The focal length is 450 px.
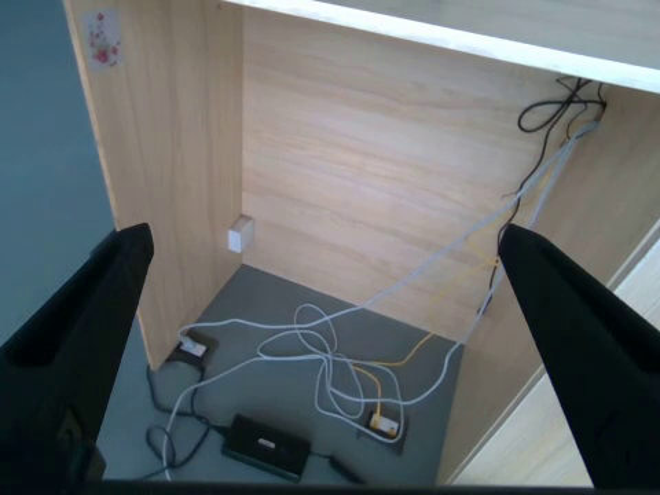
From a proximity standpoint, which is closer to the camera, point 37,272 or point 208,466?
point 208,466

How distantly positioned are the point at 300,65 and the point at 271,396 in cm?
80.0

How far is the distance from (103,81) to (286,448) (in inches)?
33.45

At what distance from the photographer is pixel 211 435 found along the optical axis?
104.7cm

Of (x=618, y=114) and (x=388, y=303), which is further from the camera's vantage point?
(x=388, y=303)

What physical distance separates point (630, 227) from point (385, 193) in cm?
57.9

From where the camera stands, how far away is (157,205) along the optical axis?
0.930m

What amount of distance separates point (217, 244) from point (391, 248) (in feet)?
1.558

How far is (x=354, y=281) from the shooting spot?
4.290 ft

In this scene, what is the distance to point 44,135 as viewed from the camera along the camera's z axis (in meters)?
1.704

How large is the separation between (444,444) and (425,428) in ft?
0.186

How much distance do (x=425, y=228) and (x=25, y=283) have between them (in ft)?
4.001

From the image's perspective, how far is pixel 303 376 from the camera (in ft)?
3.855

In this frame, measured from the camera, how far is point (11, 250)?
1.389 meters

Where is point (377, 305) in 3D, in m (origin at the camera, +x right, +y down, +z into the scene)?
(0.137, 0.175, 1.326)

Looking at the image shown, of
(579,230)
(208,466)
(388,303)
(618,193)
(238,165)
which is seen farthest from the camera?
(388,303)

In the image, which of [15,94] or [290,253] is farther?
[15,94]

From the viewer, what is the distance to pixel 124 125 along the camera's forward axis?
0.757 metres

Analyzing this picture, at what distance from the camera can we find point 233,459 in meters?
1.019

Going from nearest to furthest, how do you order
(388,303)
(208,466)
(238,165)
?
(208,466) → (238,165) → (388,303)

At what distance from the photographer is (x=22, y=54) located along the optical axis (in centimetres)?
206.7

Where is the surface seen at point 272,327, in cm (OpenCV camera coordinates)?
(-16.5, 23.2, 126.0)

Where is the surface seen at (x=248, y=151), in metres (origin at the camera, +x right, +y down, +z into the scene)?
(-0.212, -0.244, 1.134)
